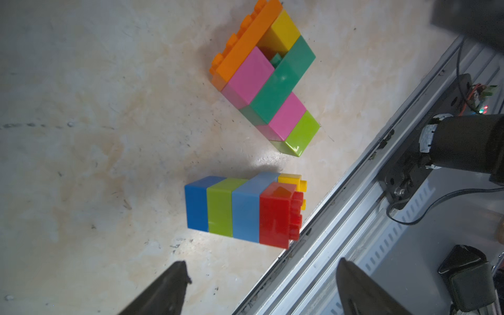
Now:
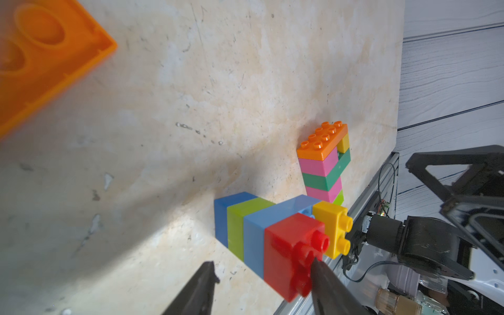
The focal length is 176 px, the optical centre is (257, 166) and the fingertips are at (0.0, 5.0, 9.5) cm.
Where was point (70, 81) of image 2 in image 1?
out of view
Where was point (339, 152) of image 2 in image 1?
[271, 53]
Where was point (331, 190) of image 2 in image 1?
[276, 121]
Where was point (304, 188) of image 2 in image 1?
[255, 129]
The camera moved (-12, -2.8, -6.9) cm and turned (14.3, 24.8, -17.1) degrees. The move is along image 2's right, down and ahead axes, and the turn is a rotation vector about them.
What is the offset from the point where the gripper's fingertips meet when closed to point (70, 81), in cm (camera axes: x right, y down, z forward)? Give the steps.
In image 1: out of view, so can't triangulate
Depth ≈ 6.9 cm
Right of the camera ≈ -7.4 cm
Down from the camera ≈ -3.2 cm
From the fingertips = (right, down, depth) - fingertips = (-7.4, -3.2, 6.9) - (0.0, 5.0, 9.5) = (-7.4, -8.2, -2.6) cm
Between the fingers? no
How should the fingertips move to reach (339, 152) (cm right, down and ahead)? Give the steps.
In image 1: (271, 53)
Lens distortion: small
With the camera's turn undone = (271, 53) rotated by (-14.3, -24.8, 17.1) degrees = (220, 103)
Disparity in x = 220 - 339 = -119 px
Pixels from centre = 220 - 257 = -37 px
Depth = (focal length * move right - pixels from centre * move ahead) / disparity = (176 * (-12) - (-37) * (-6.9)) / (-119) = (-2112 - 255.3) / (-119) = -2367.3 / (-119) = 19.9 cm
Right of the camera = (x - centre x) * depth / focal length = (339 - 257) * 19.9 / 176 = 9.3 cm
Down from the camera = (y - centre y) * depth / focal length = (152 - 166) * 19.9 / 176 = -1.6 cm
From the fingertips = (right, down, depth) - fingertips = (9.3, -1.6, 19.9) - (0.0, 5.0, 9.5) = (9.3, -6.6, 10.4) cm
Between the fingers? no
